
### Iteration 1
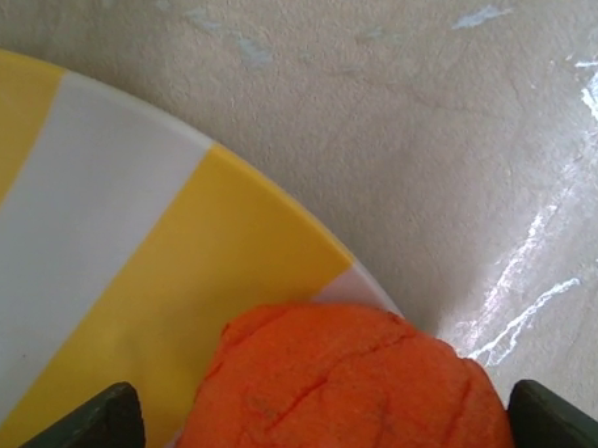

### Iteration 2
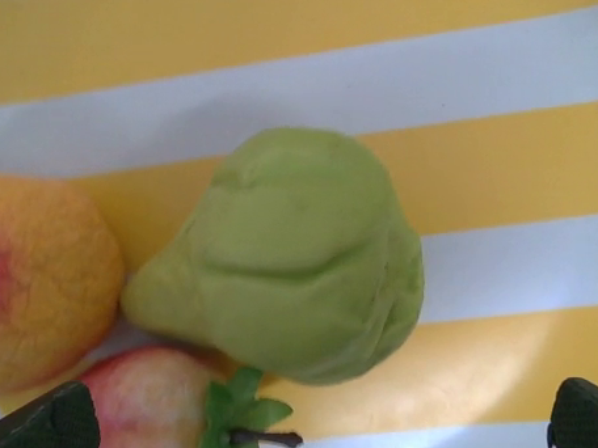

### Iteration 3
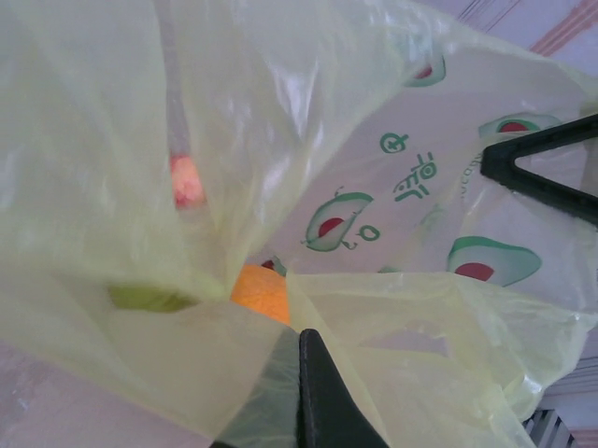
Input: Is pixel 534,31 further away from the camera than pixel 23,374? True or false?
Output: True
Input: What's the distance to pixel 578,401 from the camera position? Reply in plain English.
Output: Estimated at 21.9 inches.
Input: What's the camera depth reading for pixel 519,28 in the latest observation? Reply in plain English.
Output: Estimated at 19.0 inches.
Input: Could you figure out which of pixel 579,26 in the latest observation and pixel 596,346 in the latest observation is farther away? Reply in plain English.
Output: Farther: pixel 596,346 in the latest observation
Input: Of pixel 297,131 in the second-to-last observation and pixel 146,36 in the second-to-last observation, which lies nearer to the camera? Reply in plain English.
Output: I'd say pixel 297,131 in the second-to-last observation.
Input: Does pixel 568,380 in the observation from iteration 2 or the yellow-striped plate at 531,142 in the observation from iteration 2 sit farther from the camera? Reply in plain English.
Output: The yellow-striped plate at 531,142 in the observation from iteration 2.
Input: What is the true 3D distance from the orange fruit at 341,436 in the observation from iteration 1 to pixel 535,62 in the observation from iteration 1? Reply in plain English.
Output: About 3.0 inches, straight-line.
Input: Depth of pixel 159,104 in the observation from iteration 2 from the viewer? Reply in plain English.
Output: Approximately 6.8 inches.
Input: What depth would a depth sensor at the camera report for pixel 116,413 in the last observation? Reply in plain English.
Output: Roughly 11.8 inches from the viewpoint.
